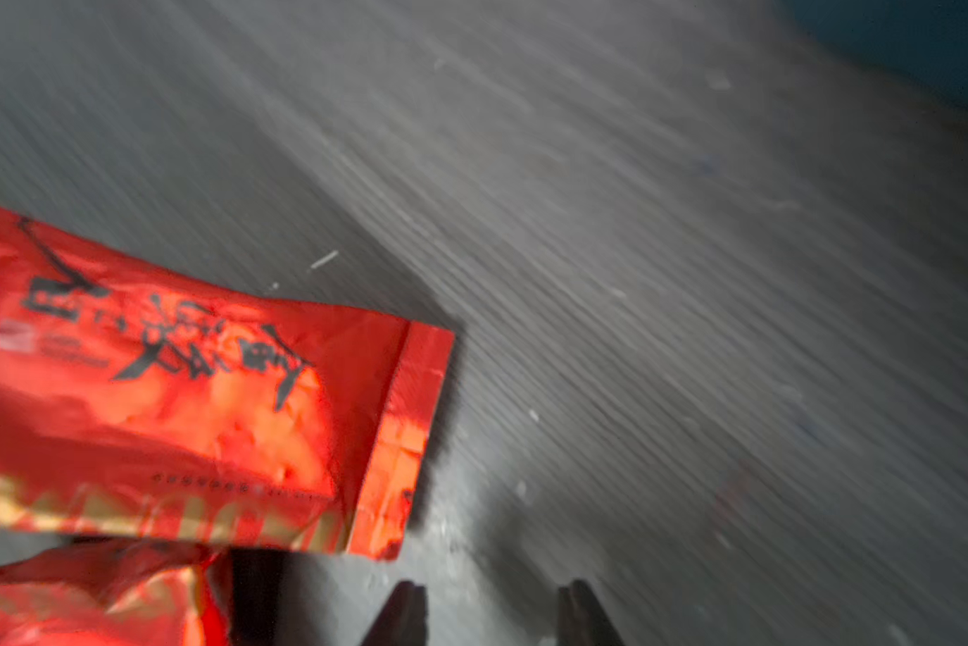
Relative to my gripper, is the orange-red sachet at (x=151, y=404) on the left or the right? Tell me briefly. Easy: left.
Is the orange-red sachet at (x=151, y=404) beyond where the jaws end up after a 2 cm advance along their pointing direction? Nope
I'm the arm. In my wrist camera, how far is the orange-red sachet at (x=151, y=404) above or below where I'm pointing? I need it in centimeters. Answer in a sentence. Move 3.8 cm up.
